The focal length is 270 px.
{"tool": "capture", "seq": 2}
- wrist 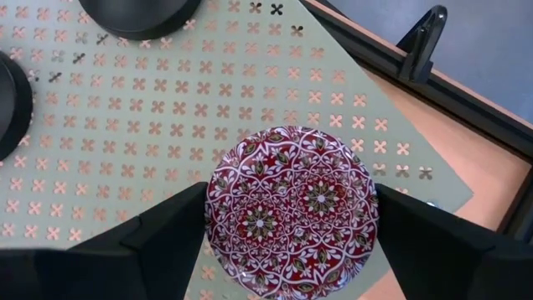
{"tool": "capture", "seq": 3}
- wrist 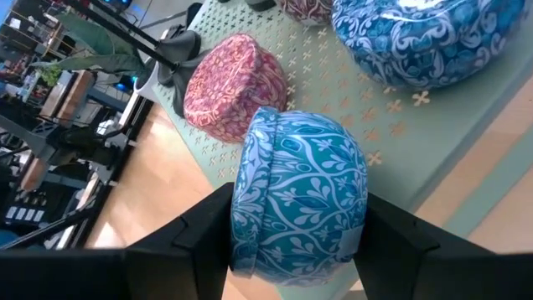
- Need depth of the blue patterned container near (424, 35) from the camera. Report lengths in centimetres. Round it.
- 8 cm
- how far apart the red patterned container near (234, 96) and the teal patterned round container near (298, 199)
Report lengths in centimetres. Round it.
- 8 cm
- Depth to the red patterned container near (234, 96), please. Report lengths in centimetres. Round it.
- 14 cm
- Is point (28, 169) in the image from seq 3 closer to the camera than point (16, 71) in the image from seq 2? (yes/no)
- no
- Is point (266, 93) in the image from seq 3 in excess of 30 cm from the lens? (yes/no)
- no
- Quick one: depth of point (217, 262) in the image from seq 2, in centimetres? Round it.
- 13 cm
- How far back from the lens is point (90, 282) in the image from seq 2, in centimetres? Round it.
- 5 cm
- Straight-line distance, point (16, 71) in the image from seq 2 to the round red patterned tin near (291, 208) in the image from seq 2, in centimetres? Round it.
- 15 cm
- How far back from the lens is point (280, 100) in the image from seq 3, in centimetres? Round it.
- 15 cm
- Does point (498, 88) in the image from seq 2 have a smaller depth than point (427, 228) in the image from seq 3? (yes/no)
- no
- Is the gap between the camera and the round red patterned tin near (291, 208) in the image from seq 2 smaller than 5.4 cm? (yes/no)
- no
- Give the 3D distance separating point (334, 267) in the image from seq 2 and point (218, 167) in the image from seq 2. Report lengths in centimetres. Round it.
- 5 cm
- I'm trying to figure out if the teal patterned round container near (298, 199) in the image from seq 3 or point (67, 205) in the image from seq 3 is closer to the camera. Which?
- the teal patterned round container near (298, 199) in the image from seq 3
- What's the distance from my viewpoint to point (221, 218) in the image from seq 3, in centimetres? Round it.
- 8 cm
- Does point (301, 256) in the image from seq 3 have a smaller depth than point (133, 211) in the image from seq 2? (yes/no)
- yes
